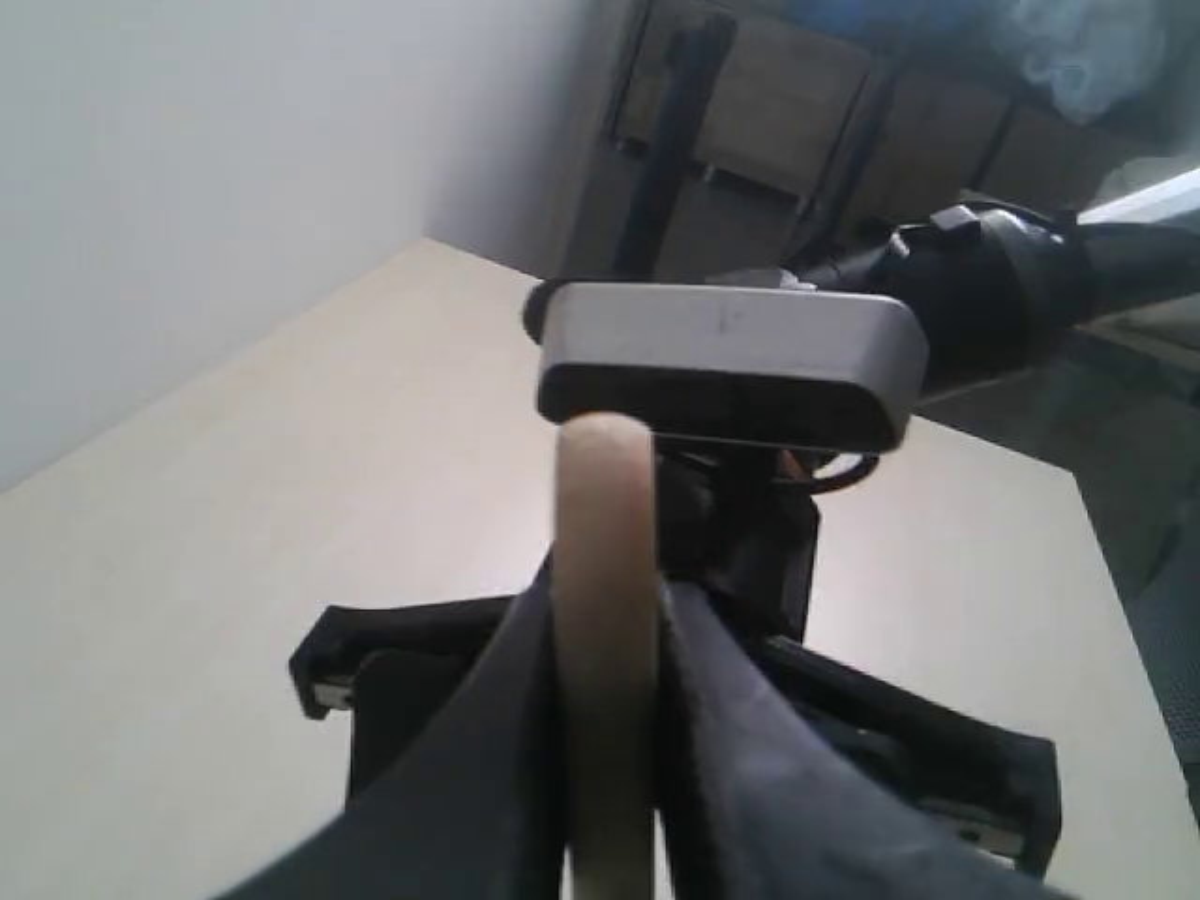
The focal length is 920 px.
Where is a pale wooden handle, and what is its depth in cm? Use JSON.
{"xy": [604, 546], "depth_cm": 8.9}
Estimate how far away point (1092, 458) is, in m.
2.055
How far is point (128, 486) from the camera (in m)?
0.527
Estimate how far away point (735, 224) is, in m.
3.039
